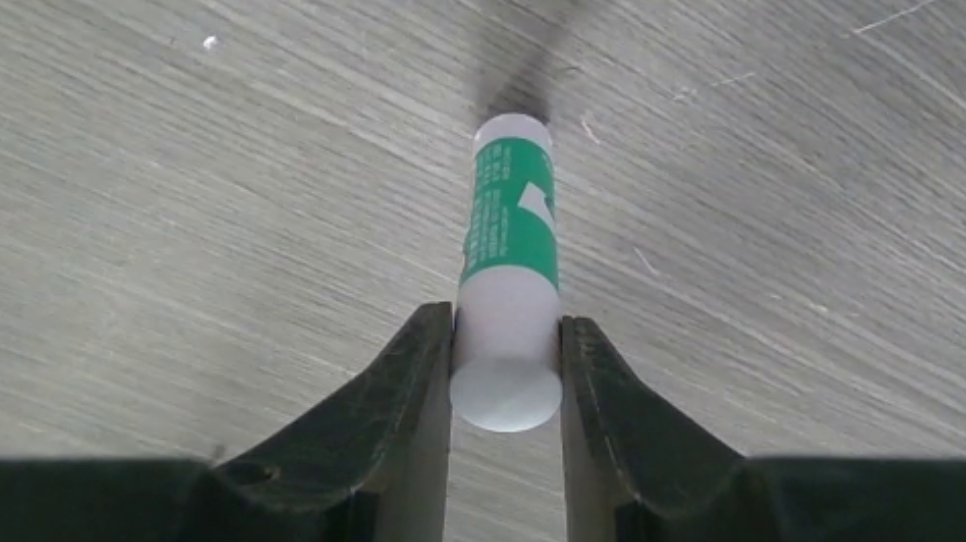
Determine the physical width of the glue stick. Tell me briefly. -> Measured across, the glue stick comes to 1.8 cm.
